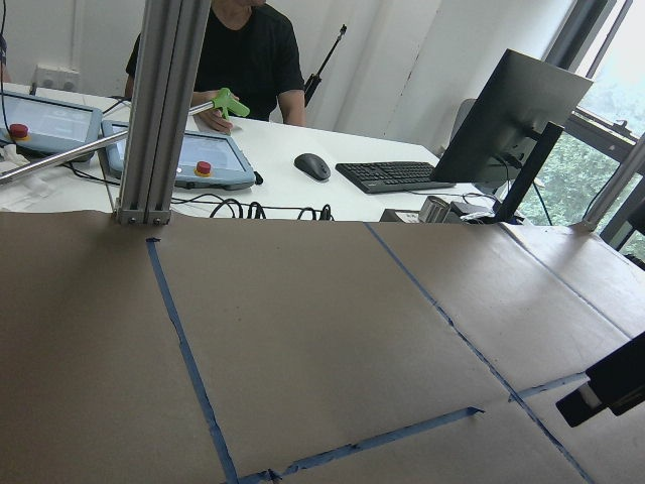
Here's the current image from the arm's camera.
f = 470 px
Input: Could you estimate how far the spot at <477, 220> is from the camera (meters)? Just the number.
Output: 1.229
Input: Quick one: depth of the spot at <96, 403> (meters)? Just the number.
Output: 0.411
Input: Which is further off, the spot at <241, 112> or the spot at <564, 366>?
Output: spot at <241, 112>
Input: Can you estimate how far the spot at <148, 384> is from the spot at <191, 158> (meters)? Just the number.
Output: 0.657
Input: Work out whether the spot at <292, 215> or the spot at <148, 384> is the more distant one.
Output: spot at <292, 215>
